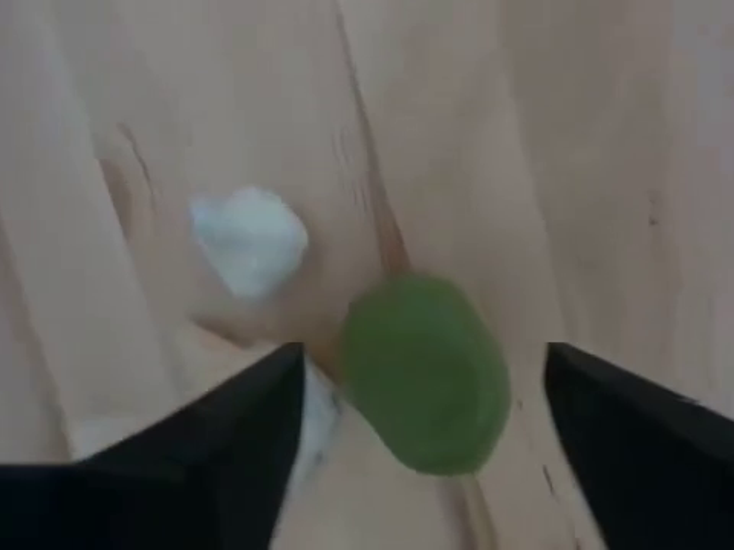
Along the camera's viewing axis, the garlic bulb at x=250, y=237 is 14.6 cm out.
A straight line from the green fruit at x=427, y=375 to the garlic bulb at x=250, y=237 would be 6.4 cm long.
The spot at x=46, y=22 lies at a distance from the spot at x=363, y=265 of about 13.1 cm.
